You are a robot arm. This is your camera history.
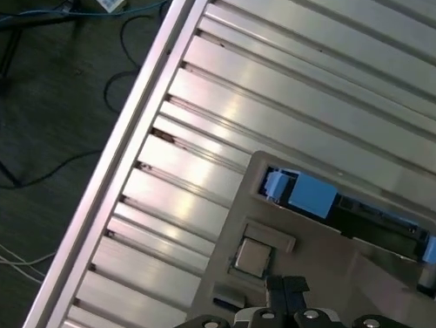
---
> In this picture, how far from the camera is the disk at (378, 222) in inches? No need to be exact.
about 9 inches
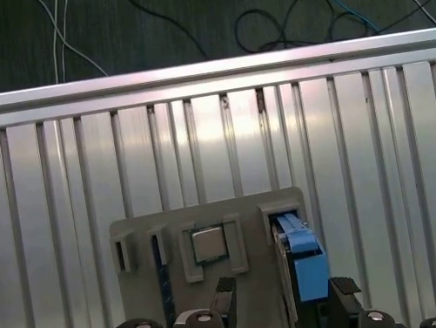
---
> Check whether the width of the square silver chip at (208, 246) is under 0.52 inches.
no
